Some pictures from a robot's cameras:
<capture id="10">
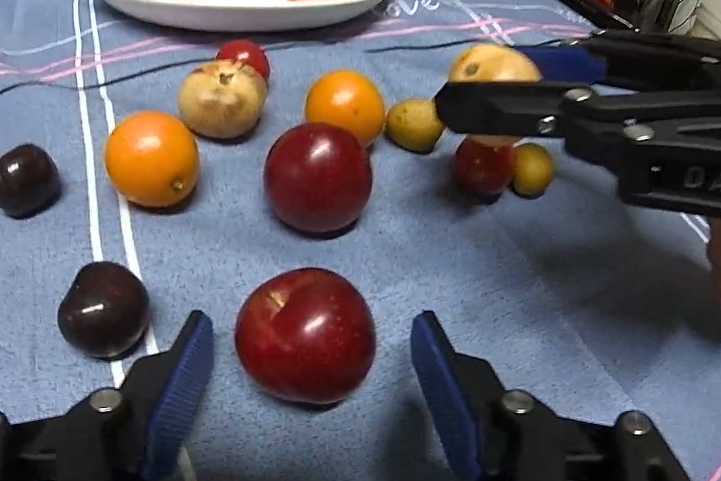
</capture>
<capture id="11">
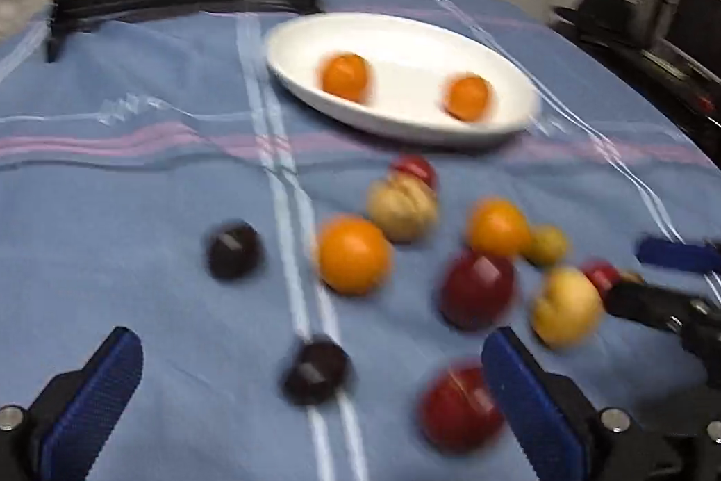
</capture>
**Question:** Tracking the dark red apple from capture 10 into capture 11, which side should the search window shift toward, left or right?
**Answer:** right

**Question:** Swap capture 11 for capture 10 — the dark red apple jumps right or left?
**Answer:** left

